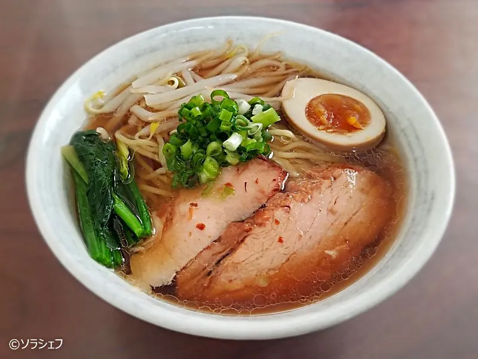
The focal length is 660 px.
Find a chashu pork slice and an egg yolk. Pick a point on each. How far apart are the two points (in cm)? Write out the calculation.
Chashu pork slice: at (293, 238), depth ≈ 29.6 cm
Egg yolk: at (337, 113), depth ≈ 33.9 cm
Difference in the image plane ≈ 6.6 cm
Depth difference = 33.9 − 29.6 = 4.3 cm
Total distance = √(difference in the image plane² + depth difference²) = √(6.6² + 4.3²) = 7.9 cm
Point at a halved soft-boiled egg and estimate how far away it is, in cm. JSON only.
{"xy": [333, 113], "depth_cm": 33.9}
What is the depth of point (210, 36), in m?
0.370
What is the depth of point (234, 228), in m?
0.300
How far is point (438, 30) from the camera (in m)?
0.430
